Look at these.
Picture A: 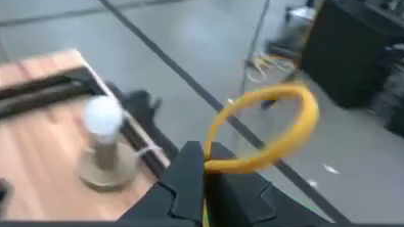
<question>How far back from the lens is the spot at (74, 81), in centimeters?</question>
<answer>70</answer>
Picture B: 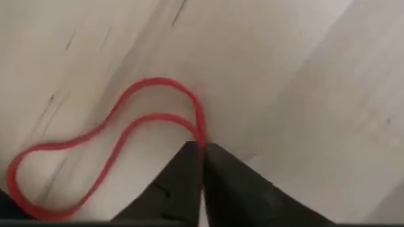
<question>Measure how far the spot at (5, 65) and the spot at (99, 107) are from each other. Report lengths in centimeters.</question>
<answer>4</answer>
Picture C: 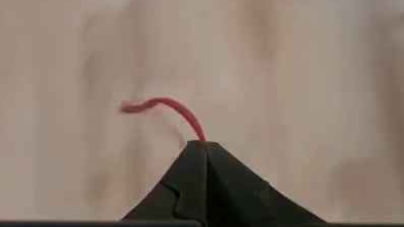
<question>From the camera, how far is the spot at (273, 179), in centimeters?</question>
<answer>32</answer>
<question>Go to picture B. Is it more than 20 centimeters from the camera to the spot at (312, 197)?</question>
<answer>Nope</answer>
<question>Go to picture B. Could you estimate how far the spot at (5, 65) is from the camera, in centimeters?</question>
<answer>11</answer>
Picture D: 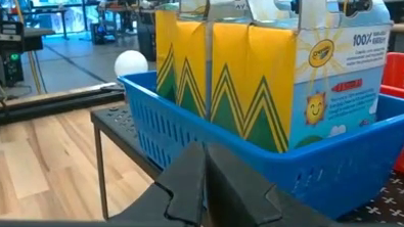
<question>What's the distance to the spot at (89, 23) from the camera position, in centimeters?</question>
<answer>501</answer>
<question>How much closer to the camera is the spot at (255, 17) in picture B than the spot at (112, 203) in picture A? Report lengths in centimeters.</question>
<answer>43</answer>
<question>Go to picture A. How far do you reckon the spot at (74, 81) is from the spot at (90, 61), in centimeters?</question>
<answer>164</answer>
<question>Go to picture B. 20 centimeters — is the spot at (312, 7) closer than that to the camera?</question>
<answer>Yep</answer>
